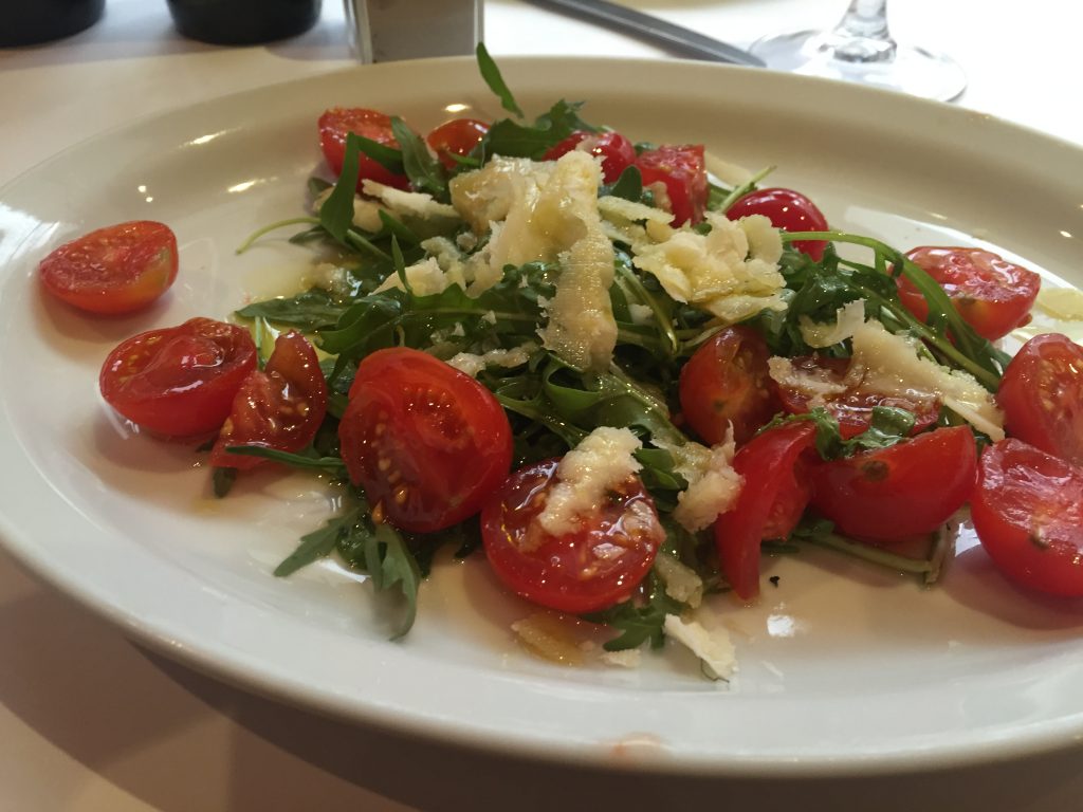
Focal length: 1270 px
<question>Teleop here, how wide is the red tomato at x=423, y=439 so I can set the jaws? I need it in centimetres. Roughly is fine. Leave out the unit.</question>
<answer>3</answer>
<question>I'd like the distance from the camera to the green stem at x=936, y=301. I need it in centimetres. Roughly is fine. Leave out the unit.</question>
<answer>26</answer>
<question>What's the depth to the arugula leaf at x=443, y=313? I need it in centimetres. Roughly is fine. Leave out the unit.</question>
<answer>24</answer>
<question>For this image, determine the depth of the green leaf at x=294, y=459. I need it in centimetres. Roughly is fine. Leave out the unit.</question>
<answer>23</answer>
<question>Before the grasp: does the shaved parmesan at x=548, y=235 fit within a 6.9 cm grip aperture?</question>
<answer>Yes</answer>
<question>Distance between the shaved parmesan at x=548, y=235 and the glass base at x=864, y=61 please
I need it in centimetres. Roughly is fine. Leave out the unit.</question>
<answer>19</answer>
